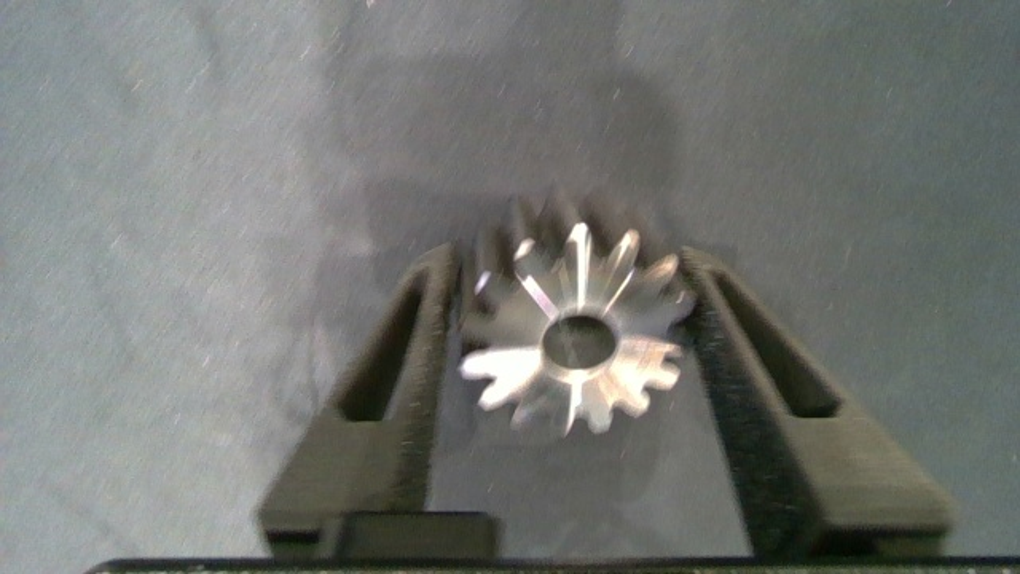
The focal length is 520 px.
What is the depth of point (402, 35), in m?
0.105
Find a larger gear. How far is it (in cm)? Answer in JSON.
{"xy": [579, 351], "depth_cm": 10.2}
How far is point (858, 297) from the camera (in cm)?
14.1
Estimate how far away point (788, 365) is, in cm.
8.6
